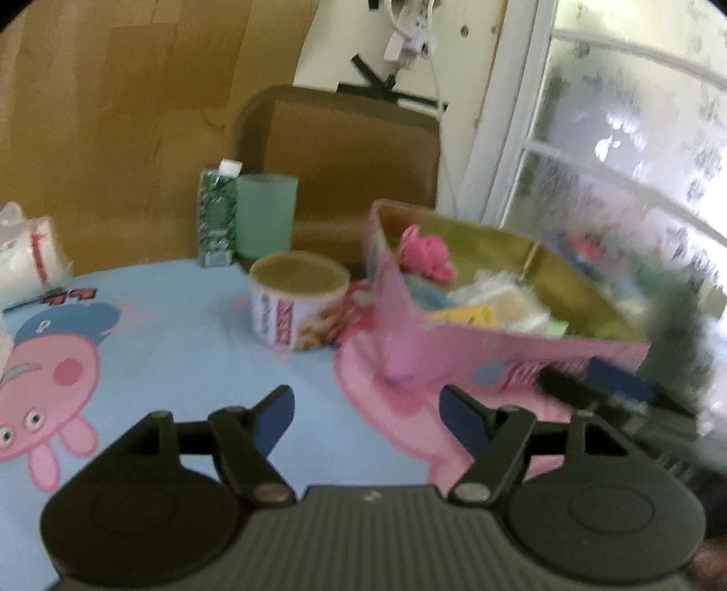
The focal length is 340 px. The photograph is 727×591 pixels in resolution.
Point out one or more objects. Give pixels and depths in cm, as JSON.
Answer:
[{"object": "desk", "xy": [181, 327], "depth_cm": 26.9}]

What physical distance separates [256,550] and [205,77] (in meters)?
0.47

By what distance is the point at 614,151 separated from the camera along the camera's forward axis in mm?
438

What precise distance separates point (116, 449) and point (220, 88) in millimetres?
446

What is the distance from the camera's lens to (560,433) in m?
0.08

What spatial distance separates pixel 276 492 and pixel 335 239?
1.612 ft

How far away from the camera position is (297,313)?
25.8 cm

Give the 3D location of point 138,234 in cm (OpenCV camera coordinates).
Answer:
(-32.5, -10.2, 37.5)

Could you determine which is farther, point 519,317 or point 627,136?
point 627,136

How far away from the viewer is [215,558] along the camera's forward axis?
1.48 inches

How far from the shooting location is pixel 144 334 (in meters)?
0.25

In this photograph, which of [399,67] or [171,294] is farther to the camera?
[399,67]

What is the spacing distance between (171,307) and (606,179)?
2.233 feet

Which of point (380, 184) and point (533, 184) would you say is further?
point (533, 184)

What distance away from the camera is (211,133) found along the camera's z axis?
1.215 feet

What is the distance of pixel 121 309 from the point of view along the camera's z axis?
0.27m

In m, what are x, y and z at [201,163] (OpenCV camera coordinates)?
(-0.233, -0.198, 0.386)

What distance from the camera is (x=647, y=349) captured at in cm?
27.5
